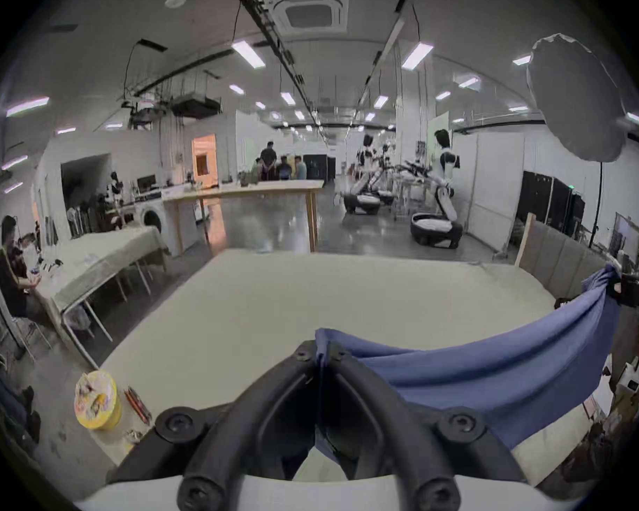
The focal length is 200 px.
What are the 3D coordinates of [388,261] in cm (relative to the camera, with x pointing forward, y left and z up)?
(103.7, -37.5, -3.0)

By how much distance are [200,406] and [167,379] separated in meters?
0.144

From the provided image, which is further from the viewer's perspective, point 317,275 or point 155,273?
point 155,273

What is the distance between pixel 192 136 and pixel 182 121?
0.824 m

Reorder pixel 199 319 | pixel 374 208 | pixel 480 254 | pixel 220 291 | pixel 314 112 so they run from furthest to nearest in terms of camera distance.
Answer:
pixel 314 112 → pixel 374 208 → pixel 480 254 → pixel 220 291 → pixel 199 319

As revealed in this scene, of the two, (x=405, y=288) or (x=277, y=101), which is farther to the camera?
(x=277, y=101)

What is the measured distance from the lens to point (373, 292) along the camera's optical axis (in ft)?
2.550

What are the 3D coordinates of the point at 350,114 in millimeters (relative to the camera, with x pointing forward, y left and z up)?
(6423, -1226, 5510)

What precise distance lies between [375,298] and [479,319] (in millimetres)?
434

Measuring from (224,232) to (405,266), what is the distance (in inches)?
112.58

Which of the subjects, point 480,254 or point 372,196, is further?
point 372,196

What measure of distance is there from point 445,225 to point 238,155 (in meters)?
6.452

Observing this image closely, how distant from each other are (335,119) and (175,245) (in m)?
7.384

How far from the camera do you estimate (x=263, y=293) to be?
76.8cm

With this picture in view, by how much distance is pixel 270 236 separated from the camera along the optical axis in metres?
2.801

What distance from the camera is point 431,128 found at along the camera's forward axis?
3.174 m

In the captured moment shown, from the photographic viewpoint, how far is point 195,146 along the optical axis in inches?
226.72

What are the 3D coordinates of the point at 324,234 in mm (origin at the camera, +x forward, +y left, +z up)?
(2878, -76, 310)

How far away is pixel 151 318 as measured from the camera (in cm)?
57.6

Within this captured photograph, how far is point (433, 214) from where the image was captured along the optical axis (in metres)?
2.456

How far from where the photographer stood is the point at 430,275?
891 millimetres

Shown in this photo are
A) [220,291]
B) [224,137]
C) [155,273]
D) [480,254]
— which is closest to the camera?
[220,291]

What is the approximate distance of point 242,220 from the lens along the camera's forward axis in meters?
3.677
